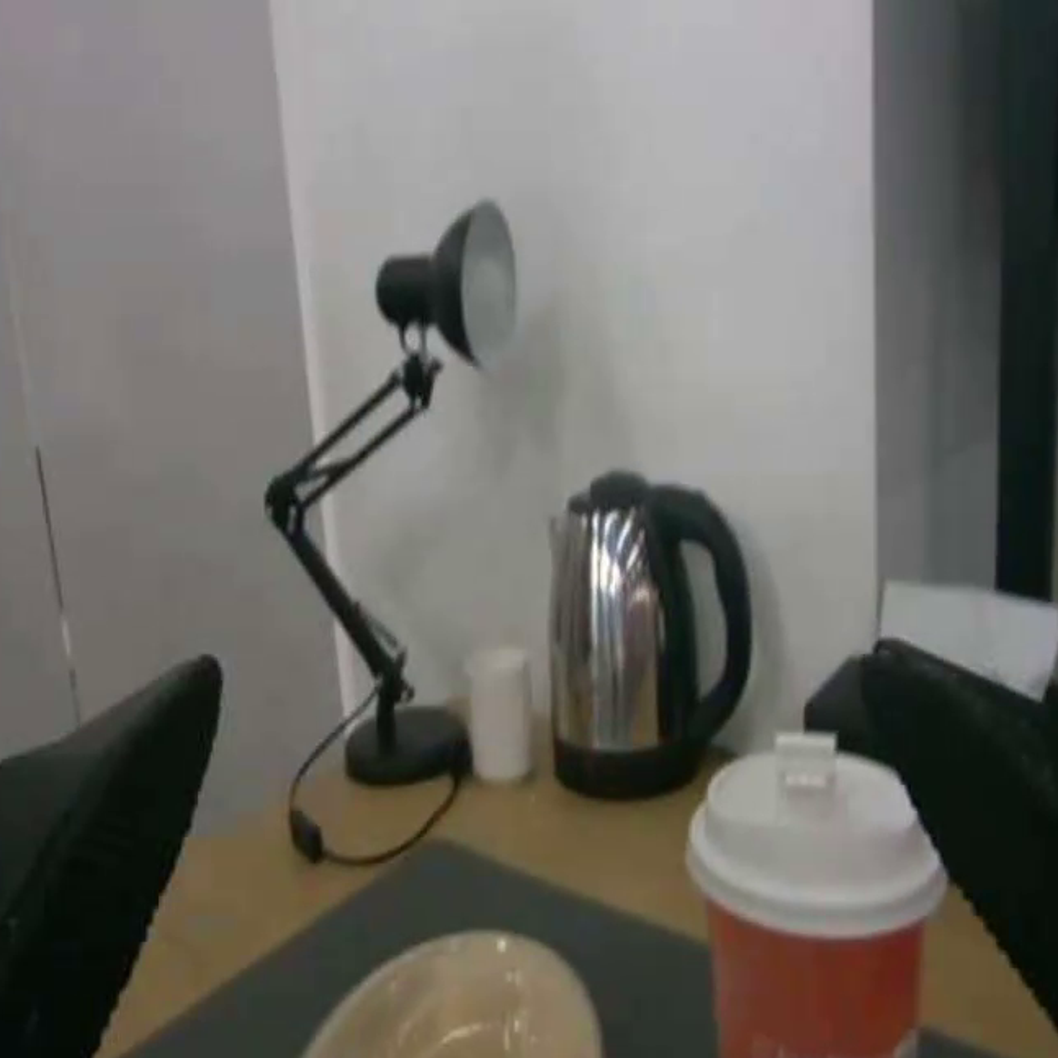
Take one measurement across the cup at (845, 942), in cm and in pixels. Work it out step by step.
Real size ≈ 7.0 cm
Edge pixels: (711, 949), (922, 939)
Size in pixels = √((922 - 711)² + (949 - 939)²) = 211 px
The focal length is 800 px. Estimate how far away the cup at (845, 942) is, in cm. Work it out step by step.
Depth = focal length · real size / size in pixels = 800 · 7.0 / 211 = 26.5 cm
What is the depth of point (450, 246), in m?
0.71
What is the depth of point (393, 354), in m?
1.08
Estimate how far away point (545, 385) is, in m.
0.92
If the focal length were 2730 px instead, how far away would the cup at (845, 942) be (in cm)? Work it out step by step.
Depth = focal length · real size / size in pixels = 2730 · 7.0 / 211 = 90.6 cm
